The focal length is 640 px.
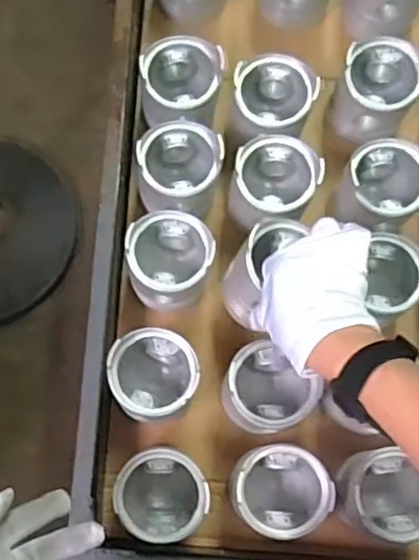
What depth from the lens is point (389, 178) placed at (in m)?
0.724

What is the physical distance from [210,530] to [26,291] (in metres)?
0.825

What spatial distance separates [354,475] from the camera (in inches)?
23.66

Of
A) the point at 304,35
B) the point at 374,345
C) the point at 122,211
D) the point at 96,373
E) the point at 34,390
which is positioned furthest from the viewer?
the point at 34,390

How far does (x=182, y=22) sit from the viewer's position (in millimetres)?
806

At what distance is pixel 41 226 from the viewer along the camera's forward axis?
1.351 meters

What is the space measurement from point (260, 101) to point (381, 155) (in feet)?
0.479

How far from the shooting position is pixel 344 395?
491 millimetres

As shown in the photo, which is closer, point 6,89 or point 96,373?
point 96,373

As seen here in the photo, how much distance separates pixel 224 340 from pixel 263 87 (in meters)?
0.279

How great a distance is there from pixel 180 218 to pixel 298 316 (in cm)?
18.9

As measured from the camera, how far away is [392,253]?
66.6cm

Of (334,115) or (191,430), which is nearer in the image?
(191,430)

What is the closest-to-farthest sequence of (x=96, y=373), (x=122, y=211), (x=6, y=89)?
1. (x=96, y=373)
2. (x=122, y=211)
3. (x=6, y=89)

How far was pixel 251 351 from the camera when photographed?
0.618 metres

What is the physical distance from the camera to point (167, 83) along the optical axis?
2.446ft

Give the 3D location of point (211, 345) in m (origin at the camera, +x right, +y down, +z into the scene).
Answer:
(0.002, 0.071, 0.692)

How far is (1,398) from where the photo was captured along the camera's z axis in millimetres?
1278

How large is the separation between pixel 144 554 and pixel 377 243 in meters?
0.379

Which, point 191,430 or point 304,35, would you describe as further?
point 304,35

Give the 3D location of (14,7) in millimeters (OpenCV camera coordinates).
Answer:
(-453, -623, 1532)

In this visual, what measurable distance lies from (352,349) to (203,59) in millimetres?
401

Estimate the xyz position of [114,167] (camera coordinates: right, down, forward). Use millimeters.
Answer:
(-101, -117, 690)
